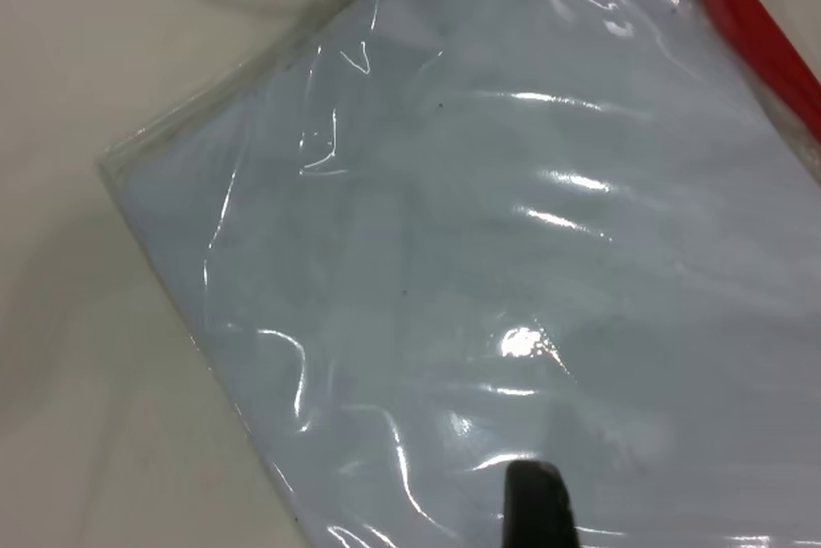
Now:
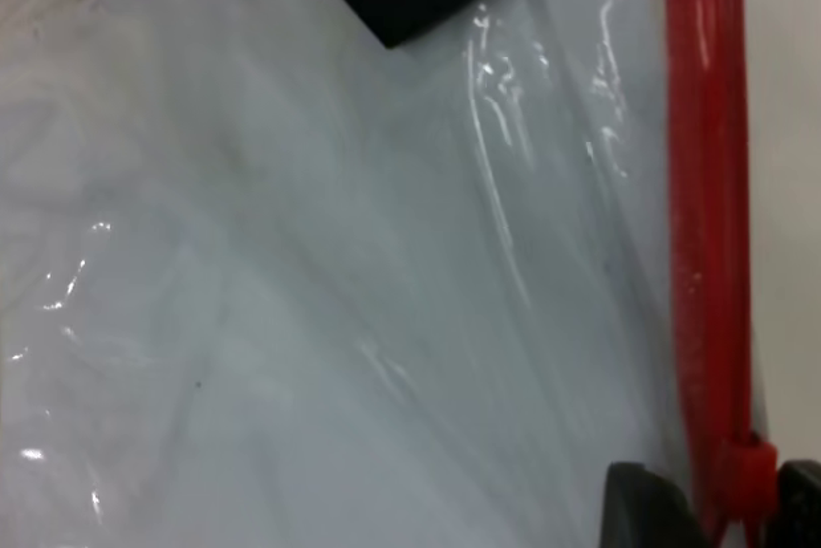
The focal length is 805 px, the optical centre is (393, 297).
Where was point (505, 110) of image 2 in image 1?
out of view
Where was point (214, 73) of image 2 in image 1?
out of view
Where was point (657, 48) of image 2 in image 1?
out of view
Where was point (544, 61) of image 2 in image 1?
out of view
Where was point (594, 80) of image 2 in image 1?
out of view
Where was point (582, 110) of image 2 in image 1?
out of view
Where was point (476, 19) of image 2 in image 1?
out of view
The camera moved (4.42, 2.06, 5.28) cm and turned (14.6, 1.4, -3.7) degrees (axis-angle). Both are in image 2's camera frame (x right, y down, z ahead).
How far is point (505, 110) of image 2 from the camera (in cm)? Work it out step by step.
Match in image 1: out of view, so can't triangulate
Depth ≈ 26.9 cm
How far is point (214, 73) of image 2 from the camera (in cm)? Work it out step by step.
Match in image 1: out of view, so can't triangulate
Depth ≈ 29.7 cm
